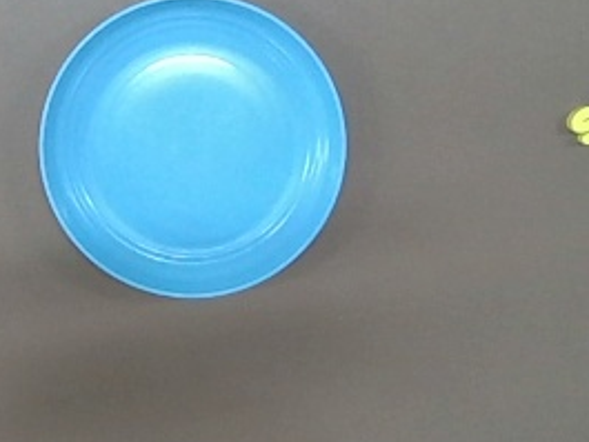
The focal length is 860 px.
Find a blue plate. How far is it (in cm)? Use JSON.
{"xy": [192, 121], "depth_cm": 56.9}
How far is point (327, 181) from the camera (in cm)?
56.4
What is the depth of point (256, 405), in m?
0.611
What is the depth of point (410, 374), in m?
0.610
